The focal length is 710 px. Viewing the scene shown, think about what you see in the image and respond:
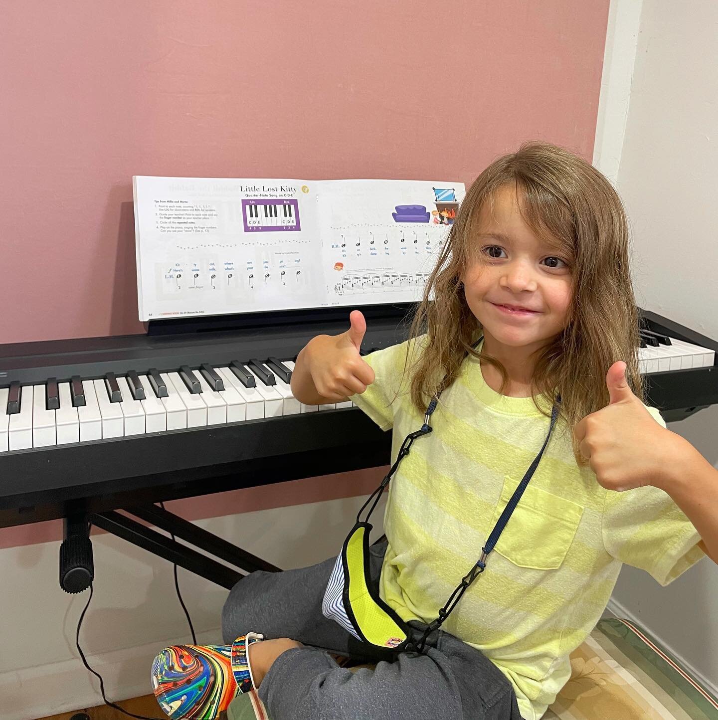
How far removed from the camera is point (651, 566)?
84cm

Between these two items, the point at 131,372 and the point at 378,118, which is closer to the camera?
the point at 131,372

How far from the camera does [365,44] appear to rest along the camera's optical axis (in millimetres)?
1623

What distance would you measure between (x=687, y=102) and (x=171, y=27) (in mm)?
1214

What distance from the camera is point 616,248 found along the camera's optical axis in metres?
0.91

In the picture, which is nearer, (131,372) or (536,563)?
(536,563)

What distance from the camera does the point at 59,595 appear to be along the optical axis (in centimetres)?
164

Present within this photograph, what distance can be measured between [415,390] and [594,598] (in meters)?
0.37

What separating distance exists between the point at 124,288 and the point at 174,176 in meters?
0.26

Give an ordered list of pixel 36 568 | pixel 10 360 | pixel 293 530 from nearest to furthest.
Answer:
pixel 10 360 → pixel 36 568 → pixel 293 530

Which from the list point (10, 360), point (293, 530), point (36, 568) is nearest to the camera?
point (10, 360)

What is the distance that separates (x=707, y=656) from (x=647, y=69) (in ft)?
4.90

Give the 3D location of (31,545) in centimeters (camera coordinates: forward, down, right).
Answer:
(158, 41, -73)

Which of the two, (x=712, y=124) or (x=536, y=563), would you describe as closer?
(x=536, y=563)

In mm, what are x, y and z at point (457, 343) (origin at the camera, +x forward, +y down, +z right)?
(1054, -25, 147)

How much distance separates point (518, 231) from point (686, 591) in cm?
133

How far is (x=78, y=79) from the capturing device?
4.55 ft

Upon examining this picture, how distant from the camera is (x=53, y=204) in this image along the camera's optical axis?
1.42 metres

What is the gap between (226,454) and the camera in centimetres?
105

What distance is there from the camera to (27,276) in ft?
4.74

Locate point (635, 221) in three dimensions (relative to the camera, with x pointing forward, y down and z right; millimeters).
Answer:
(1917, -373, 745)

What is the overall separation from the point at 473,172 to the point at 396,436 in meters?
0.97

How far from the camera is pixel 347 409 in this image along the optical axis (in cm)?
114
